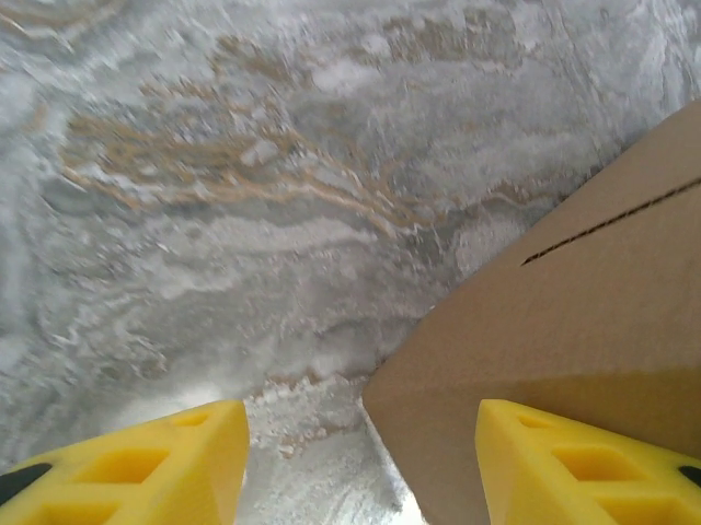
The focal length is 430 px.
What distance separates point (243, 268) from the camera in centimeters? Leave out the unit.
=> 15.2
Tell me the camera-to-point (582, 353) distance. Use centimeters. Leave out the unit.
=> 8.2
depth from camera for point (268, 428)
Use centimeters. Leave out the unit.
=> 14.2
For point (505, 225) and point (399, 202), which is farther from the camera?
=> point (505, 225)
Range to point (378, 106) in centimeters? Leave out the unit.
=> 20.4
